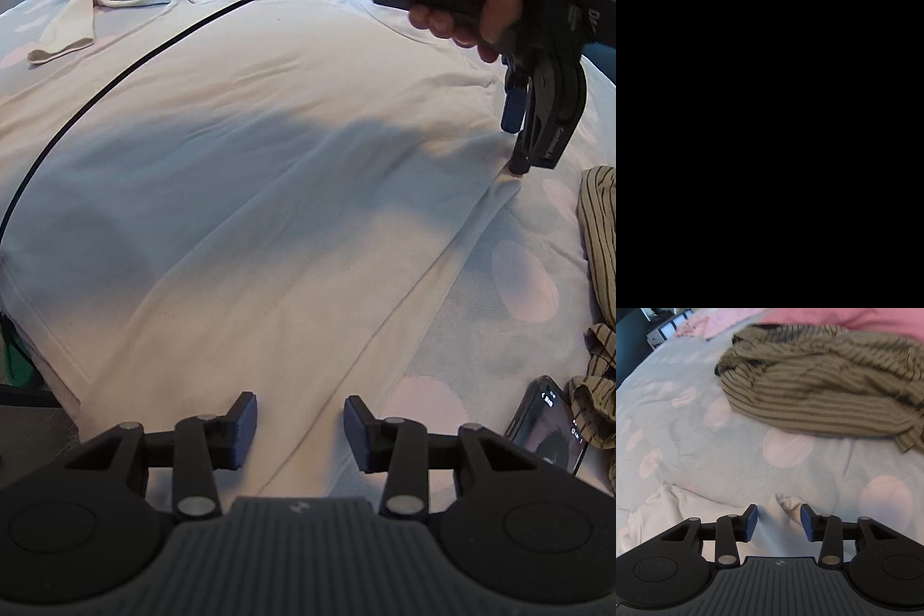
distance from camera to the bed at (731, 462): 24.3 cm.
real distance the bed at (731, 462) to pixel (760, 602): 21.4 cm.
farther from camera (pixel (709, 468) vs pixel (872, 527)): Pixel (709, 468).
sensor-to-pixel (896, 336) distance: 19.9 cm.
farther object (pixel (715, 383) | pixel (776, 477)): Pixel (715, 383).
